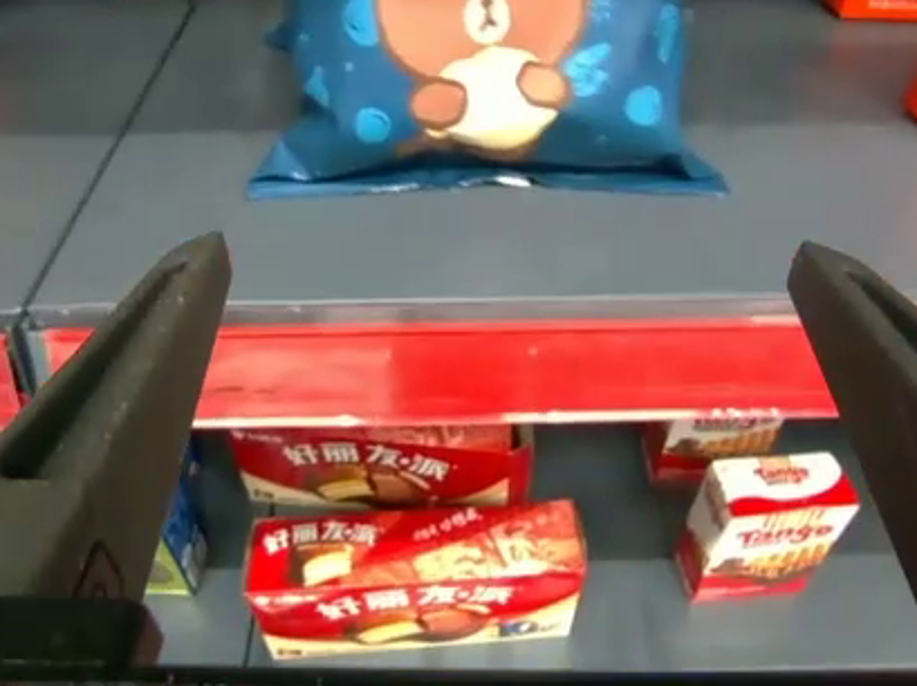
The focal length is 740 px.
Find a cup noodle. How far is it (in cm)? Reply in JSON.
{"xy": [458, 575], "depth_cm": 52.4}
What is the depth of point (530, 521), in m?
0.551
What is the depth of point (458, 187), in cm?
34.2
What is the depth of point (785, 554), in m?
0.585
